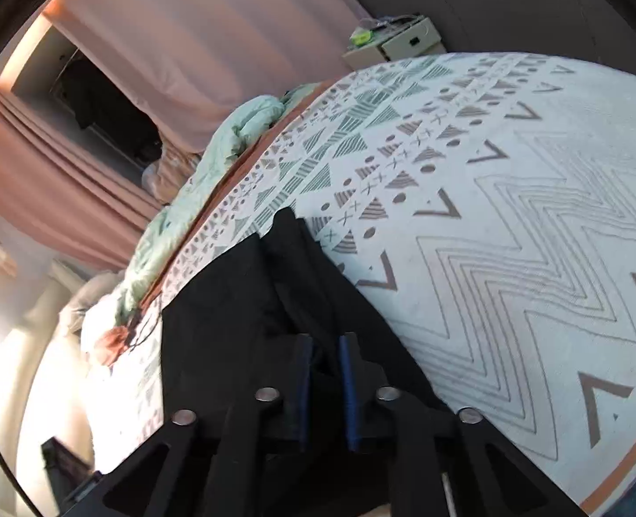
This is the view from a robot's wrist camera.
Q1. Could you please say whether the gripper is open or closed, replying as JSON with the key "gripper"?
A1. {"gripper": "open"}

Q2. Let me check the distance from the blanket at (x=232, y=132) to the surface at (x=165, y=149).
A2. 24 inches

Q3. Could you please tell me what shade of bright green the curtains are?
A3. They're pink, not green.

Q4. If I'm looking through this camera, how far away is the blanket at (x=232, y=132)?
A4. 40 inches

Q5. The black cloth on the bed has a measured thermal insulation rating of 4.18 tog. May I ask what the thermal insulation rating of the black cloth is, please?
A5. 4.18 tog

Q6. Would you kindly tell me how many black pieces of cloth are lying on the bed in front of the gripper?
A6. There is one black piece of cloth.

